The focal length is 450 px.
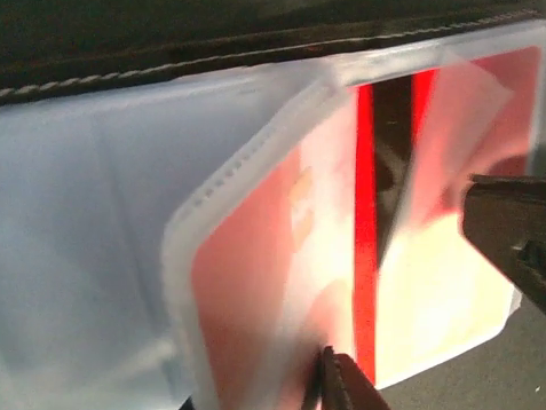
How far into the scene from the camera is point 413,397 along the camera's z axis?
0.148 metres

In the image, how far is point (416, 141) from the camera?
9.9cm

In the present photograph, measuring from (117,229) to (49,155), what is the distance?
0.016 m

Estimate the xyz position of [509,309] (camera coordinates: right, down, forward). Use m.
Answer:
(0.086, 0.038, 0.158)

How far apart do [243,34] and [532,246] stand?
2.88 inches

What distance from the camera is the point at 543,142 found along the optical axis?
0.127 metres

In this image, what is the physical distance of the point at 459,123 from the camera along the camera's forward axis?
103mm

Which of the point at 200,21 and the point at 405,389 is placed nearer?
the point at 200,21

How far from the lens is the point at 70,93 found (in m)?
0.070

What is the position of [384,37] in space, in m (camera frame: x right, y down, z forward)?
(0.023, -0.035, 0.094)

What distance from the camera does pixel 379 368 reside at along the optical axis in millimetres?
128

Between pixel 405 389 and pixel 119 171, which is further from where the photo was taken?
pixel 405 389

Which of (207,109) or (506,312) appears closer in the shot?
(207,109)

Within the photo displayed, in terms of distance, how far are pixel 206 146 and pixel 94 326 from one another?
0.039m

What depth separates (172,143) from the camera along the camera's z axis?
76mm

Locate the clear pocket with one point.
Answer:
(260, 284)

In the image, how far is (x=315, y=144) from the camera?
84mm
